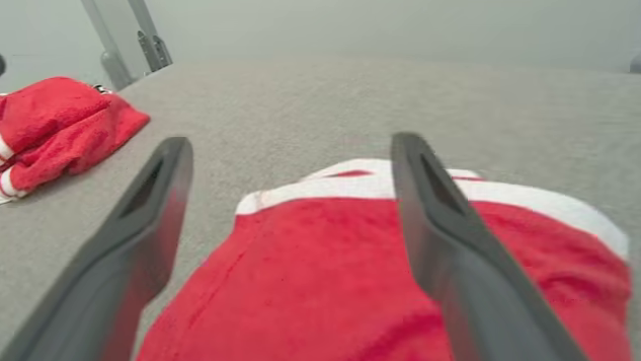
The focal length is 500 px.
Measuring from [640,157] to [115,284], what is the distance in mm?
288

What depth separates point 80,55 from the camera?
1.04m

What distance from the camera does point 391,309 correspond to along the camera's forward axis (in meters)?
0.18

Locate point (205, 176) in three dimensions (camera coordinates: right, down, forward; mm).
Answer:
(-83, -2, 359)

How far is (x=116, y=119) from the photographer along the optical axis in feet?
1.47

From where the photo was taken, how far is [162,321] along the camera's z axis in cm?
20.8

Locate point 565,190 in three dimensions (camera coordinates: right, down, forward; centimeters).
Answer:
(12.5, 0.4, 27.2)

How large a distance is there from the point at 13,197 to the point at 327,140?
0.891 ft

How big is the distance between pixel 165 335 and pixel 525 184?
0.20 meters

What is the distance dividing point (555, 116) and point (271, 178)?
0.18 metres

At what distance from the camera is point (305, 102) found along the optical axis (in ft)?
1.37

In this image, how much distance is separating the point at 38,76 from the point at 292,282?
1.00 m

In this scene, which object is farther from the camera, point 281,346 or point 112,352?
point 281,346

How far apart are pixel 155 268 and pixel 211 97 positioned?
1.329ft

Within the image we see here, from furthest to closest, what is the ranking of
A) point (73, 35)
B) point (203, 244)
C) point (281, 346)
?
point (73, 35) → point (203, 244) → point (281, 346)

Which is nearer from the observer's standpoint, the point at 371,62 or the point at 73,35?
the point at 371,62

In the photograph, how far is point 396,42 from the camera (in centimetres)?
78.2

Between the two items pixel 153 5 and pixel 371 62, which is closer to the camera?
pixel 371 62

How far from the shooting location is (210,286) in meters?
0.21

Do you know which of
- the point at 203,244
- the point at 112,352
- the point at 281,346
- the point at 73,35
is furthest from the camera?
the point at 73,35

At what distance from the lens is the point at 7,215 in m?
0.40

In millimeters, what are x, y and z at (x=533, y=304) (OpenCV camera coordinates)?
(29, 17, 75)

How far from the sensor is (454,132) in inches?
13.18
